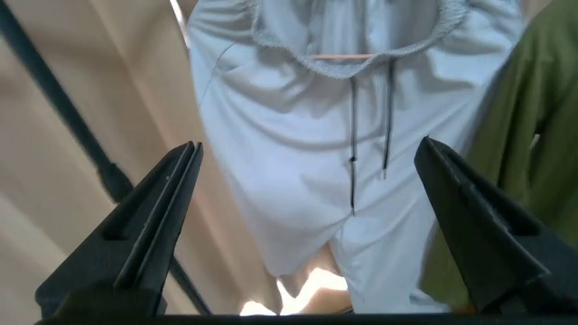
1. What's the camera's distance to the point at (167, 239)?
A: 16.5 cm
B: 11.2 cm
B
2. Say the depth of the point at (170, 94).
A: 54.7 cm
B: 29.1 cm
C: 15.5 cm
A
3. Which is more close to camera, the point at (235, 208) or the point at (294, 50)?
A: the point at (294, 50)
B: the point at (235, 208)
A
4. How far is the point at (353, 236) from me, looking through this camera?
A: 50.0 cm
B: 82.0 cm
A
